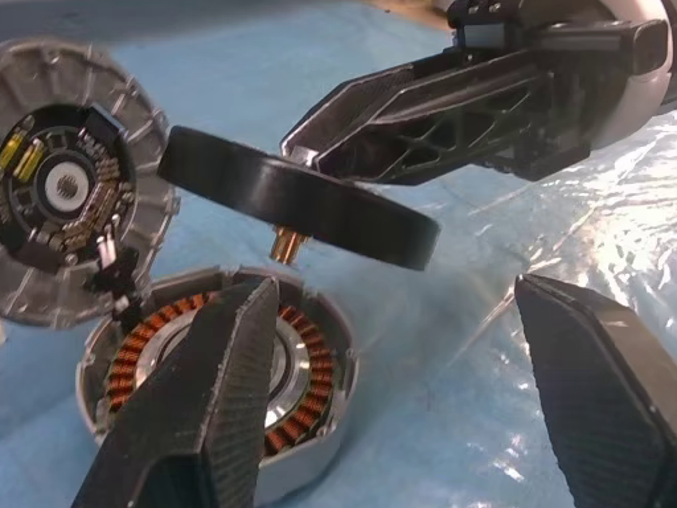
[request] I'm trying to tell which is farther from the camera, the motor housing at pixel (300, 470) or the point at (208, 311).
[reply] motor housing at pixel (300, 470)
